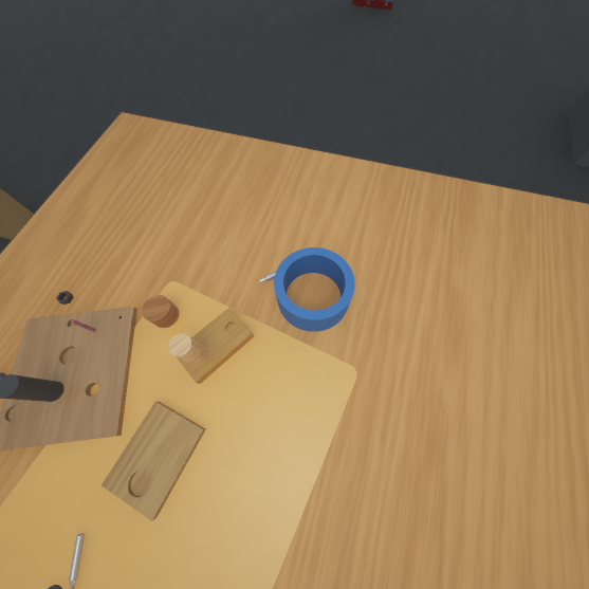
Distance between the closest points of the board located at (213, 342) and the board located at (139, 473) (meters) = 0.038
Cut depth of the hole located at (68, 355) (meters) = 0.006
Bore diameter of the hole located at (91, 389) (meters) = 0.015
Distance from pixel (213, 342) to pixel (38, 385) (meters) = 0.186
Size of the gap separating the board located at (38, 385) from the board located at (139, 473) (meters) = 0.017
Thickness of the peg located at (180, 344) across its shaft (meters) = 0.024
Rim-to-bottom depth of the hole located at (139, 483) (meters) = 0.006
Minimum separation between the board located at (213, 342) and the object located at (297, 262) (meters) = 0.046
